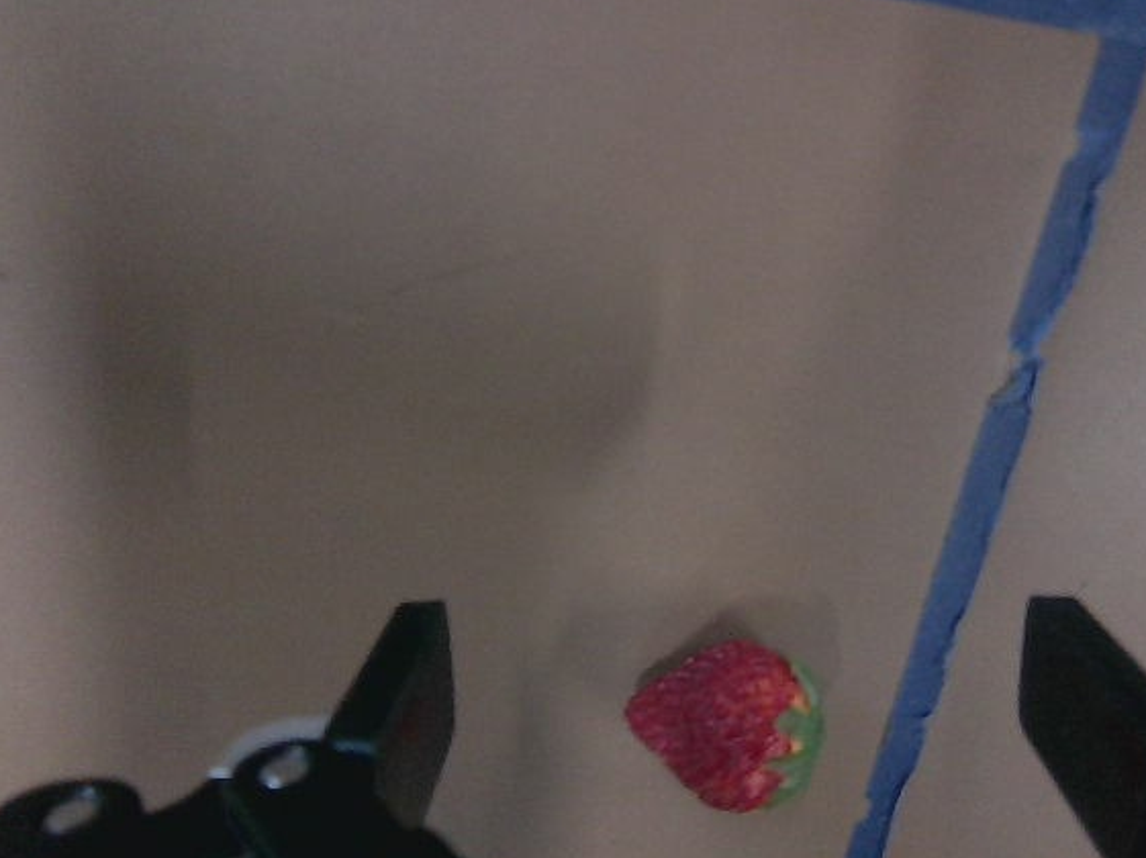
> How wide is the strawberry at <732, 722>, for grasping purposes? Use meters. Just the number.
0.033
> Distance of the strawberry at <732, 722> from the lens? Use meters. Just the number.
0.177
